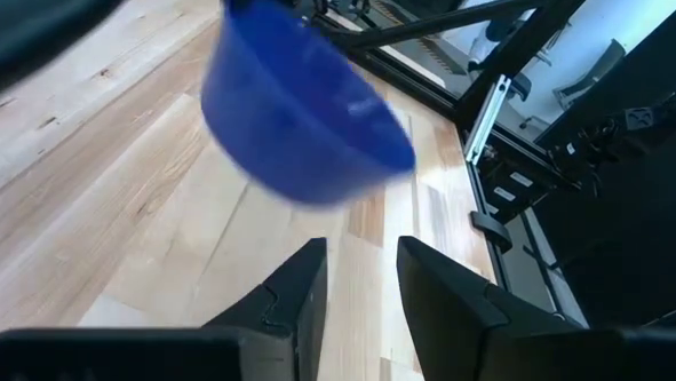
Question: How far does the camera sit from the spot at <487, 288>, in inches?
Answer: 2.9 in.

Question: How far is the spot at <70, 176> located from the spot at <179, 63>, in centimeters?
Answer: 18.4 cm.

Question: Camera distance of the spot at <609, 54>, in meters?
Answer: 3.349 m.

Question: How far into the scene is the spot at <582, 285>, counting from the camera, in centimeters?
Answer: 224.9 cm.

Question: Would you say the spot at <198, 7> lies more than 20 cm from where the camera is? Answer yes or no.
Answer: Yes.

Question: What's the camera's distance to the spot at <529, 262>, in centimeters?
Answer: 238.7 cm.

